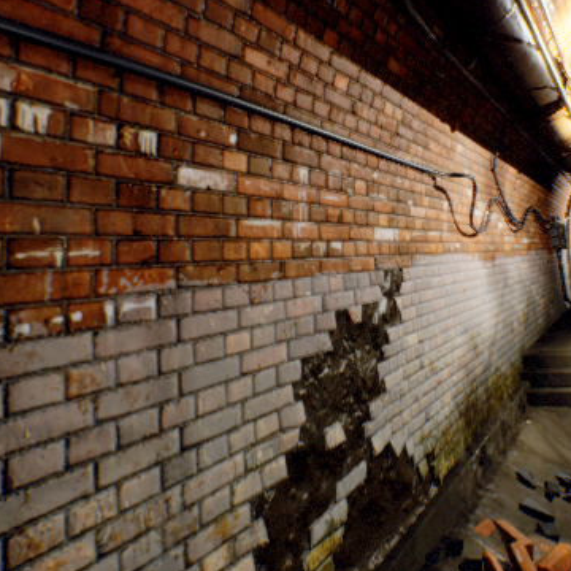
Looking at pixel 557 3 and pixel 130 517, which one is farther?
pixel 557 3

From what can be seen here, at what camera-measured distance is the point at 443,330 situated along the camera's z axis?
412cm

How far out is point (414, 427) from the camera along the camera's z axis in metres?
3.53

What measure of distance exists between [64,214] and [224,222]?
2.12 ft

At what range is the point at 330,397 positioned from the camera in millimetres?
2697

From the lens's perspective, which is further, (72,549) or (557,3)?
(557,3)

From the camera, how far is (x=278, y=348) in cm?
237

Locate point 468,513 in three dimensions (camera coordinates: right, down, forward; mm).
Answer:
(1353, 1629, 3789)

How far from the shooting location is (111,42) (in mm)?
1634

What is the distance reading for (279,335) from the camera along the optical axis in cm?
238

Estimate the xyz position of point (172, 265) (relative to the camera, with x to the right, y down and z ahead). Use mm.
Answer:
(-383, -84, 1895)

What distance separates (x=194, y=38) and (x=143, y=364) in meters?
1.17

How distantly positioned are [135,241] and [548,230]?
9.42m

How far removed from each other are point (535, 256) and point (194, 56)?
757 cm

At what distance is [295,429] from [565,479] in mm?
3347

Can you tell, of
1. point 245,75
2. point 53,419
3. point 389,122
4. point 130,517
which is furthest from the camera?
point 389,122

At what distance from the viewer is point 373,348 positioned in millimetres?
3098

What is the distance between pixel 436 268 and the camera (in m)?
4.07

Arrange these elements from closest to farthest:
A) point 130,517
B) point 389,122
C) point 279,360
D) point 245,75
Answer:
point 130,517 → point 245,75 → point 279,360 → point 389,122

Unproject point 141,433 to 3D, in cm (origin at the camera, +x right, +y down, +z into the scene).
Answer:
(-43, 45, 181)

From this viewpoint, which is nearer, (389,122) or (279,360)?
(279,360)

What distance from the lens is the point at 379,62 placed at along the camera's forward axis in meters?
2.93

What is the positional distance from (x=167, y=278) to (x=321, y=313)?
974 millimetres
